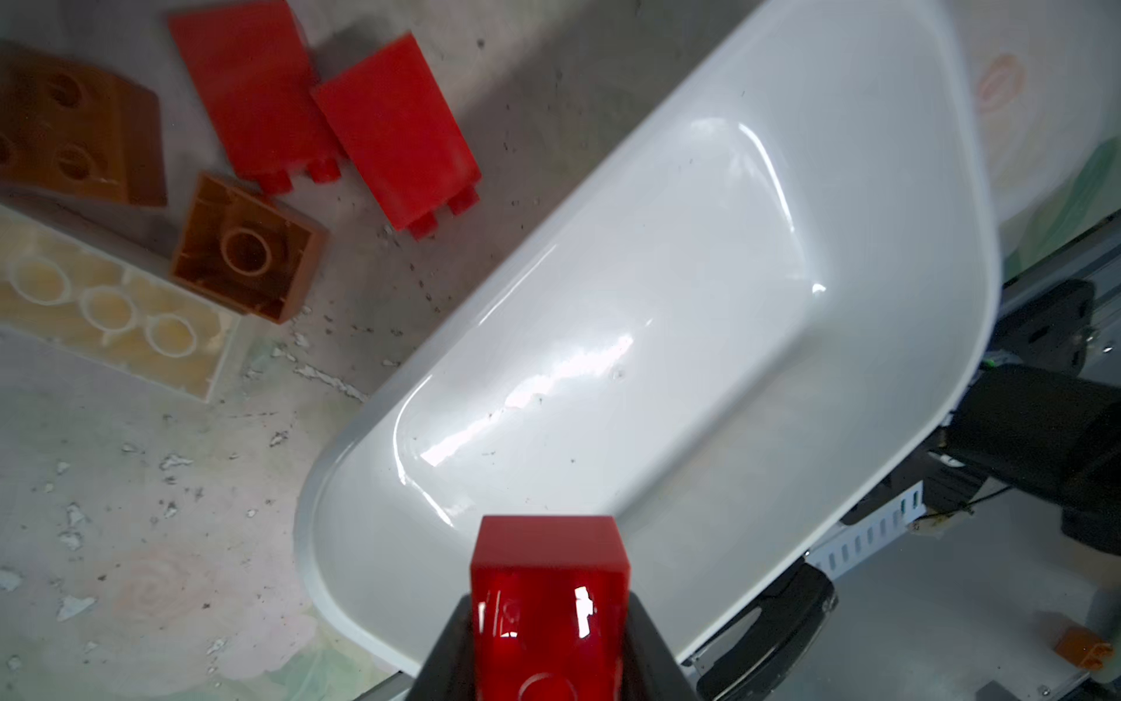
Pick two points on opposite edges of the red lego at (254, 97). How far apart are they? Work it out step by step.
Real size: about 3.3 cm
Edge pixels: (209, 115), (315, 74)
Apparent size = sqrt((315 - 209)^2 + (115 - 74)^2) = 114 px
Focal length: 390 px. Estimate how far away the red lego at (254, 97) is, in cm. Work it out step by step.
Distance from the camera = focal length * real size / apparent size = 390 * 3.3 / 114 = 11.3 cm
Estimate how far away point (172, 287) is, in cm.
12.2
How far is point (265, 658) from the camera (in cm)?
19.5
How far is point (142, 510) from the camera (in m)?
0.16
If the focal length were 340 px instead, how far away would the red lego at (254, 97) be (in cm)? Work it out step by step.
Distance from the camera = focal length * real size / apparent size = 340 * 3.3 / 114 = 9.8 cm
